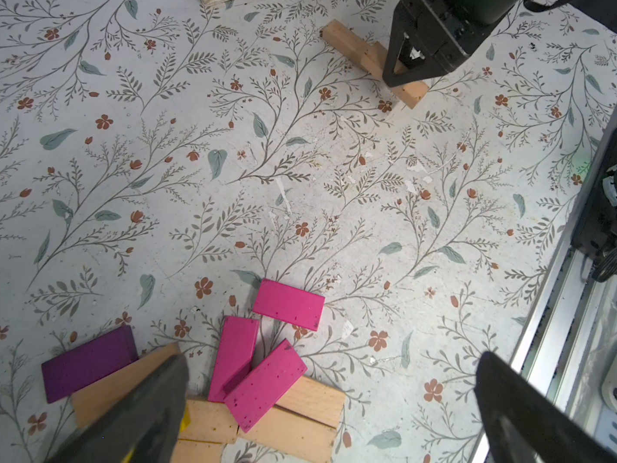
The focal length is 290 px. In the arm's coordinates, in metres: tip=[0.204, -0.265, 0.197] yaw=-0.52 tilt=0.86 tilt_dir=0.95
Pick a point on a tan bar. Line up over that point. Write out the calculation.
Tan bar: at (125, 381)
Going straight down, the gripper lands at: (306, 343)
Offset right in the picture ≈ -0.141 m
Offset up in the picture ≈ -0.025 m
Picture right, in the arm's axes = (cos(yaw), sin(yaw)) = (cos(-0.52), sin(-0.52)) = (0.868, -0.497)
Picture up, in the arm's axes = (-sin(yaw), cos(yaw)) = (0.497, 0.868)
Move = offset right · picture right + offset up · picture up = -0.141 · (0.868, -0.497) + (-0.025) · (0.497, 0.868) = (-0.135, 0.048) m
Target = tip + move = (0.204, -0.265) + (-0.135, 0.048) = (0.069, -0.217) m
Distance to move = √((-0.135)² + 0.048²) = 0.143 m
Already lined up (within 0.02 m)? 0.143 ≥ 0.02, so no
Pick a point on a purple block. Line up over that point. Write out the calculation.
Purple block: at (90, 362)
Going straight down, the gripper lands at: (306, 343)
Offset right in the picture ≈ -0.170 m
Offset up in the picture ≈ -0.012 m
Picture right, in the arm's axes = (cos(yaw), sin(yaw)) = (cos(-0.52), sin(-0.52)) = (0.868, -0.497)
Picture up, in the arm's axes = (-sin(yaw), cos(yaw)) = (0.497, 0.868)
Move = offset right · picture right + offset up · picture up = -0.170 · (0.868, -0.497) + (-0.012) · (0.497, 0.868) = (-0.154, 0.074) m
Target = tip + move = (0.204, -0.265) + (-0.154, 0.074) = (0.050, -0.191) m
Distance to move = √((-0.154)² + 0.074²) = 0.171 m
Already lined up (within 0.02 m)? 0.171 ≥ 0.02, so no
